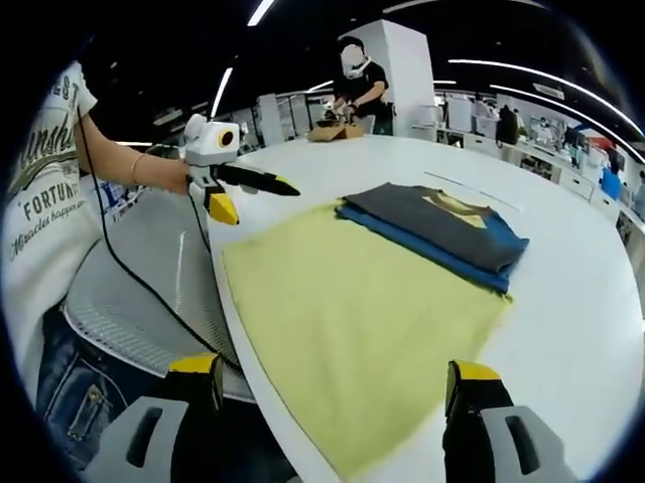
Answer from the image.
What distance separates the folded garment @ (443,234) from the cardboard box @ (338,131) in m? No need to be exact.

1.20m

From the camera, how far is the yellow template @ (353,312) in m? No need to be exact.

0.21m

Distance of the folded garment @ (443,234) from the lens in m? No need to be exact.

0.28m

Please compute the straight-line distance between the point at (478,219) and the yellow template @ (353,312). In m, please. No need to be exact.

0.28m

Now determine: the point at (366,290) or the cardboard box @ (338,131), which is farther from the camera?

the cardboard box @ (338,131)

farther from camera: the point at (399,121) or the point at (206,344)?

the point at (399,121)

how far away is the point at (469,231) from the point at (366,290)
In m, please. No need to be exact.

0.20m

